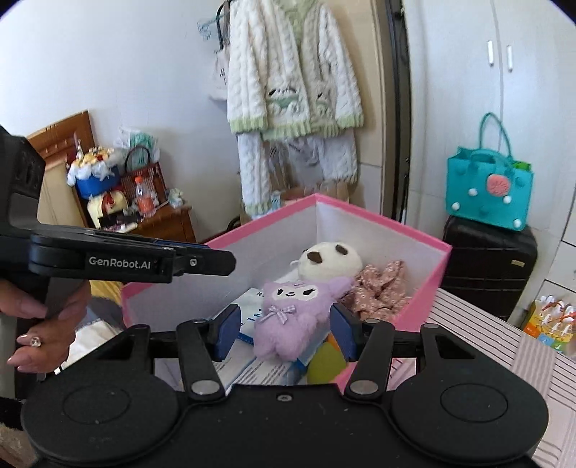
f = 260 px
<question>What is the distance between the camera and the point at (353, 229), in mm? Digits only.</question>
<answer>344</answer>
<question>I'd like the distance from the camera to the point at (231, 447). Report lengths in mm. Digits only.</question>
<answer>40</answer>
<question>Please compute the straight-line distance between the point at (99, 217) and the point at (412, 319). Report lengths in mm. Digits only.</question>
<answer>1176</answer>
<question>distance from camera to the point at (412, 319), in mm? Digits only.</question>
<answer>221</answer>
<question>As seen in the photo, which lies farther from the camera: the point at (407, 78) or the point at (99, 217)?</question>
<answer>point at (99, 217)</answer>
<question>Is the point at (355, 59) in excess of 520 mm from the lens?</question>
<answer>yes</answer>
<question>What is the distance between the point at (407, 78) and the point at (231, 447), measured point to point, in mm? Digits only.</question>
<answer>1163</answer>
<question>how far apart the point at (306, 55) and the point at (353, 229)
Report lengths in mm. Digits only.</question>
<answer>859</answer>
